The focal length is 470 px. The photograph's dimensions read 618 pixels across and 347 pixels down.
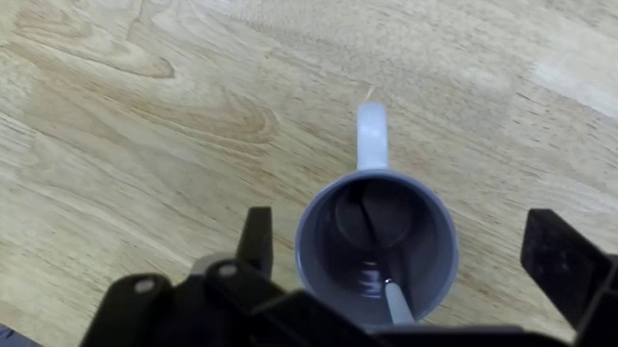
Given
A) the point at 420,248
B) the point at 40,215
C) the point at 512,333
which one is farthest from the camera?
the point at 40,215

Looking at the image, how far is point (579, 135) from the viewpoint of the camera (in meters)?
0.34

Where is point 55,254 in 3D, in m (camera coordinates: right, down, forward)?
(-0.216, 0.069, 0.404)

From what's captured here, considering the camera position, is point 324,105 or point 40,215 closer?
point 324,105

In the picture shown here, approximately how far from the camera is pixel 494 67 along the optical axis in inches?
13.62

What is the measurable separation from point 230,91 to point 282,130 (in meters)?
0.05

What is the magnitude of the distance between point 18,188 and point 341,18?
306 millimetres

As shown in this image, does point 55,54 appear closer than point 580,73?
No

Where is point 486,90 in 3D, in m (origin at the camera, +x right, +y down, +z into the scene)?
(0.132, -0.062, 0.348)

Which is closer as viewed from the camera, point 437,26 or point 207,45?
point 437,26

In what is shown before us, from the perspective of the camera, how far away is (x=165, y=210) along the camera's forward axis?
0.39 meters

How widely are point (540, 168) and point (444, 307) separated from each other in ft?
0.42

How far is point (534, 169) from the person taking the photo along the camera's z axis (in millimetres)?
348

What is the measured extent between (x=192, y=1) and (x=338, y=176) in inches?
7.08

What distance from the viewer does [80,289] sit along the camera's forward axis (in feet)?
1.32

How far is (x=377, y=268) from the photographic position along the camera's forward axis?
33.0 cm

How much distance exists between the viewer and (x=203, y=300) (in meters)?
0.11

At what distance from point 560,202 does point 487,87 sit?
101 mm

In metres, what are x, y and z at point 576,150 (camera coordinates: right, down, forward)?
(0.197, -0.017, 0.343)

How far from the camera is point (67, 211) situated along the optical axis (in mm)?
399

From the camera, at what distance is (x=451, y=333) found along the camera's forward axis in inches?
3.79

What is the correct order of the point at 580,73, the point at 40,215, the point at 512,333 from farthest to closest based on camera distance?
the point at 40,215, the point at 580,73, the point at 512,333

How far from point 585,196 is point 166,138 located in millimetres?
325
